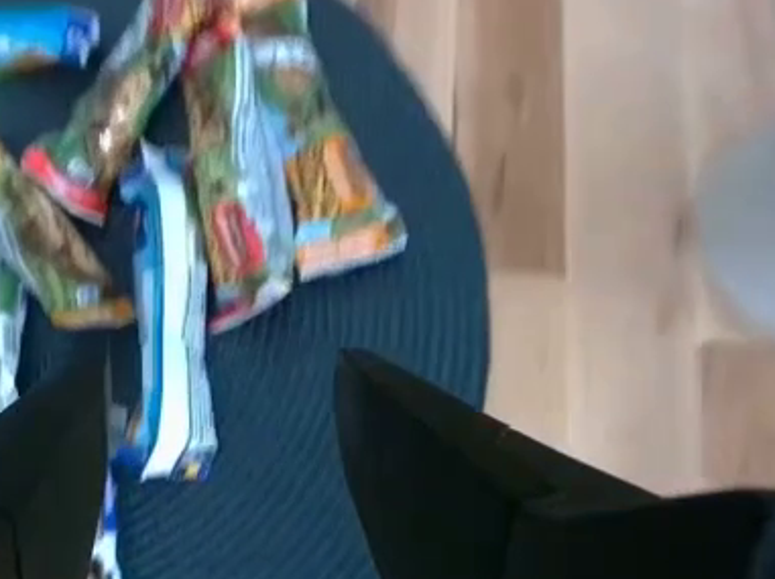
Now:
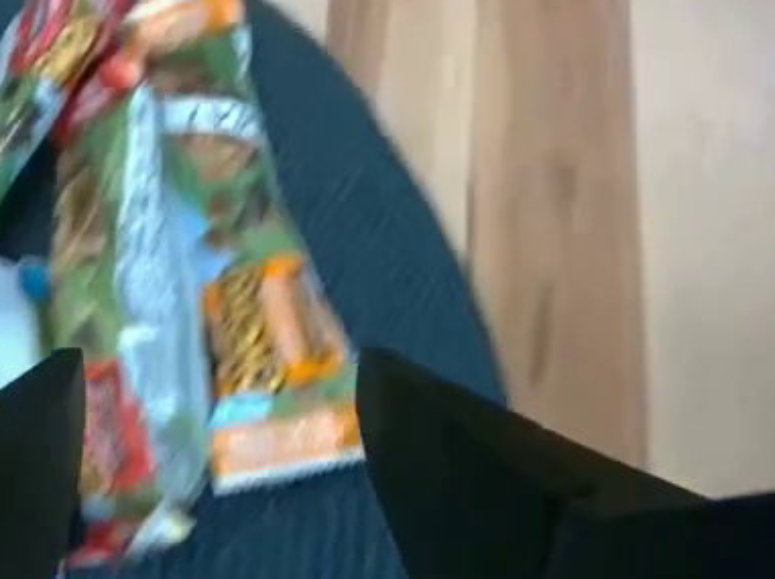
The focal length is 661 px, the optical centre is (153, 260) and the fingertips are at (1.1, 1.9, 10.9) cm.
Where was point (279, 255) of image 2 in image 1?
[334, 135]
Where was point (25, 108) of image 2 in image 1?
[165, 53]
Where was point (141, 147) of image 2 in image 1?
[243, 75]
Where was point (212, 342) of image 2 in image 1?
[293, 193]
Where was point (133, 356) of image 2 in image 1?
[246, 198]
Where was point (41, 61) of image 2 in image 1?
[171, 23]
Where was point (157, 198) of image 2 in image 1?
[254, 106]
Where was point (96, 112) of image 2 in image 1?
[211, 54]
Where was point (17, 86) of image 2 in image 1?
[157, 39]
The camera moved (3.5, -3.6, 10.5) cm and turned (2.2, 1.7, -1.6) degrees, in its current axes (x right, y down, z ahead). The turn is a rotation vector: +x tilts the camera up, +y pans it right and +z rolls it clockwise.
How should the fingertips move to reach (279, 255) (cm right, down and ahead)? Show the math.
Same point in image 1: (334, 135)
Lens distortion: small
With the camera's turn undone = (334, 135) rotated by (-2.2, -1.7, 1.6) degrees = (315, 167)
Parallax in y = 167 - 255 = -88 px
Pixels from centre = 167 - 260 = -93 px
Depth = (focal length * move down - pixels from centre * move ahead) / parallax = (661 * (-3.6) - (-93) * 10.5) / (-88) = (-2379.6 - (-976.5)) / (-88) = -1403.1 / (-88) = 15.9 cm
Right of the camera = (x - centre x) * depth / focal length = (279 - 153) * 15.9 / 661 = 3.0 cm
Down from the camera = (y - centre y) * depth / focal length = (255 - 260) * 15.9 / 661 = -0.1 cm
From the fingertips = (right, down, depth) - fingertips = (3.0, -0.1, 15.9) - (1.1, 1.9, 10.9) = (1.9, -2.0, 5.0) cm
Is that point where the fingertips would close? no
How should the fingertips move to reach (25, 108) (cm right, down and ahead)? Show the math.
Same point in image 1: (165, 53)
Lens distortion: small
With the camera's turn undone = (165, 53) rotated by (-2.2, -1.7, 1.6) degrees = (151, 81)
Parallax in x = 151 - 25 = 126 px
Pixels from centre = 151 - 153 = -2 px
Depth = (focal length * move right - pixels from centre * move ahead) / parallax = (661 * 3.5 - (-2) * 10.5) / 126 = (2313.5 - (-21)) / 126 = 2334.5 / 126 = 18.5 cm
Right of the camera = (x - centre x) * depth / focal length = (25 - 153) * 18.5 / 661 = -3.6 cm
Down from the camera = (y - centre y) * depth / focal length = (108 - 260) * 18.5 / 661 = -4.3 cm
From the fingertips = (right, down, depth) - fingertips = (-3.6, -4.3, 18.5) - (1.1, 1.9, 10.9) = (-4.7, -6.2, 7.6) cm
Is that point where the fingertips would close? no
